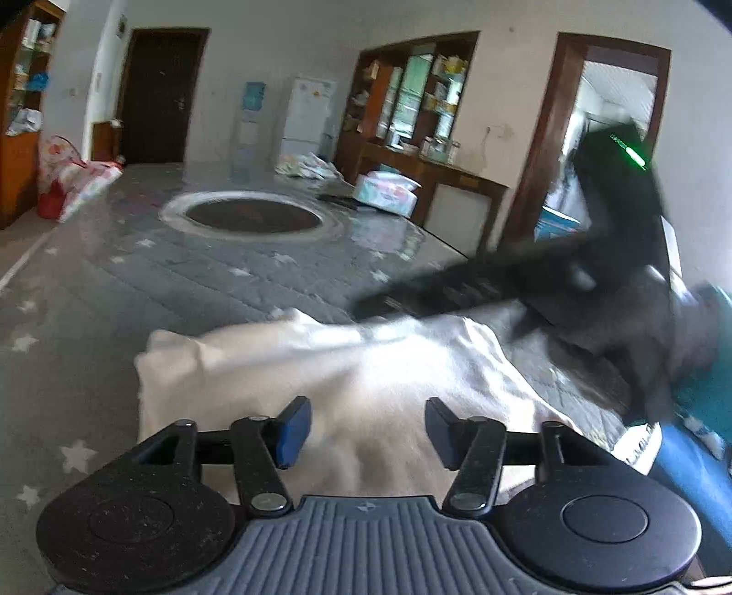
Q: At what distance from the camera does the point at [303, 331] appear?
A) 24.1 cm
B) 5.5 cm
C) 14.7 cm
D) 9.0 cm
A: A)
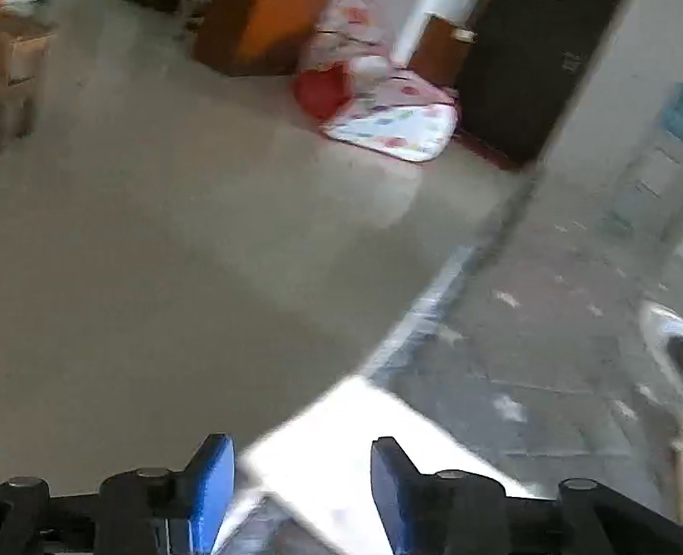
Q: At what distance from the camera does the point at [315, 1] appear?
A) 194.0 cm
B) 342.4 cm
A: B)
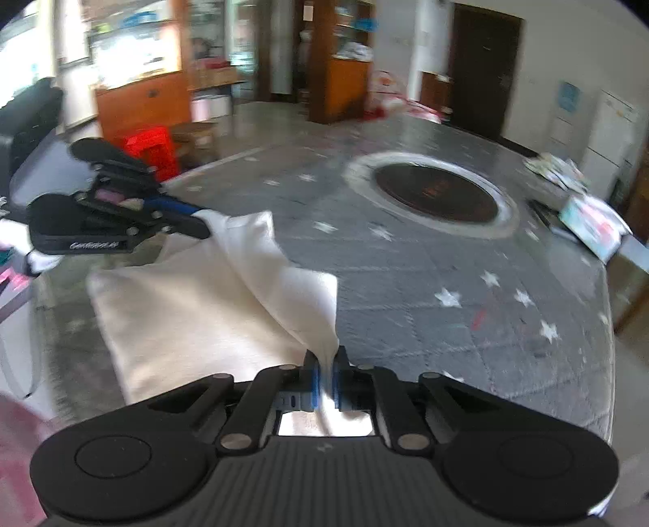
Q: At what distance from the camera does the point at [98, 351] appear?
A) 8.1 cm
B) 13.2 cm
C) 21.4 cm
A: C)
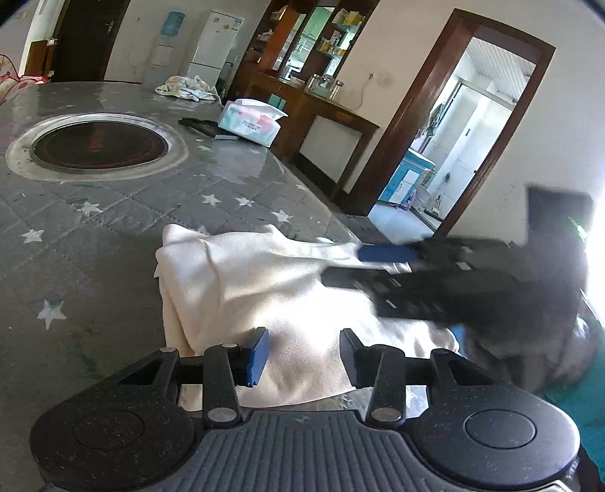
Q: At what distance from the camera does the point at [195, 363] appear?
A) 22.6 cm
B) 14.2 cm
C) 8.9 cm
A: C)
